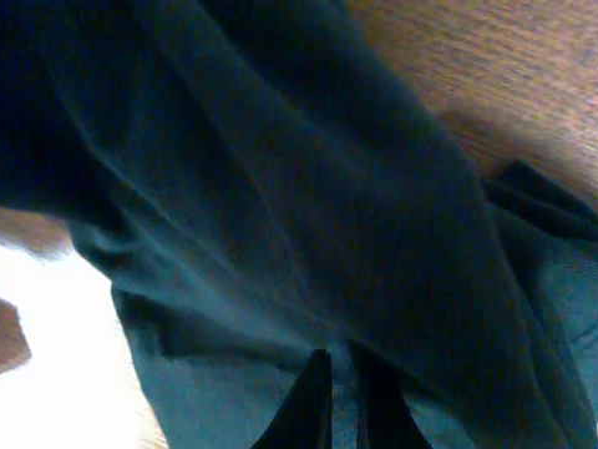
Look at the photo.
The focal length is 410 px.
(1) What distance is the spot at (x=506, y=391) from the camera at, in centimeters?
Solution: About 8.1 centimeters.
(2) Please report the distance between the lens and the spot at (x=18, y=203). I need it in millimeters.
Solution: About 142 millimeters.
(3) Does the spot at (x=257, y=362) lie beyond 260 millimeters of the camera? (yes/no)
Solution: No.
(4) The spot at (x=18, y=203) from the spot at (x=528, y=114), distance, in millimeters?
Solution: Roughly 160 millimeters in a straight line.
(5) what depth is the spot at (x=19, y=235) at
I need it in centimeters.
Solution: It's 15.7 centimeters away.
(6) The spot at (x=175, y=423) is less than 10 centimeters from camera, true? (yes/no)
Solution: No.
